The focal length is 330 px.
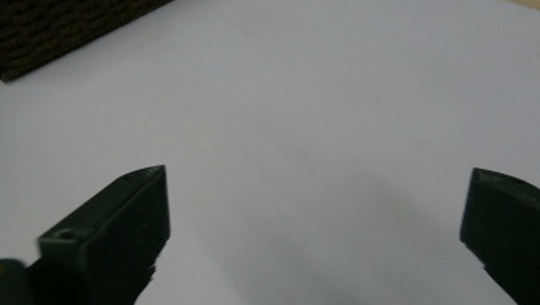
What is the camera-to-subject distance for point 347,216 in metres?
0.20

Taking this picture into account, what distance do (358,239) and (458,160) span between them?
0.303ft

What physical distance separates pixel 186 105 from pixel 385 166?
0.565ft

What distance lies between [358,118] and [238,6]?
0.707 feet

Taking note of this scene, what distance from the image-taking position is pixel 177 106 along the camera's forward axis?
0.29 m

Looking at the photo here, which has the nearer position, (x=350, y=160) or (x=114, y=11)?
(x=350, y=160)

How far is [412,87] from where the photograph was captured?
0.27m

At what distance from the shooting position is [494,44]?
0.28 metres

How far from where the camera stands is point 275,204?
0.710 feet

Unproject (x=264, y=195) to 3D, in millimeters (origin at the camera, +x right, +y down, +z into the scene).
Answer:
(-4, 29, 222)

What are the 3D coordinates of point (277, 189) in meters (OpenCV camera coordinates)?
(0.005, 0.025, 0.223)

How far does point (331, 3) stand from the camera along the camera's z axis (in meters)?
0.36

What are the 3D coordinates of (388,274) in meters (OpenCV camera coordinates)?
(0.067, 0.069, 0.180)

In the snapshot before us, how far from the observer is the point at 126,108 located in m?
0.29

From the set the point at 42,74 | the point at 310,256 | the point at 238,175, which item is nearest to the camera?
the point at 310,256

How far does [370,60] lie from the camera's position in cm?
29.1

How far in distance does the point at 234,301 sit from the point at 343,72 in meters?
0.20

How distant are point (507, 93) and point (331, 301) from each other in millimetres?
213

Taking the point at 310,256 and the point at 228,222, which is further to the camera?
the point at 228,222

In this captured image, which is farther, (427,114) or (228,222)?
(427,114)

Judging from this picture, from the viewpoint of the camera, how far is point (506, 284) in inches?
2.91

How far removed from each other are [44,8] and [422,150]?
14.43 inches

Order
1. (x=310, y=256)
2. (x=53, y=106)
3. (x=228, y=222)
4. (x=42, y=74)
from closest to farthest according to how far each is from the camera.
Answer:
(x=310, y=256), (x=228, y=222), (x=53, y=106), (x=42, y=74)
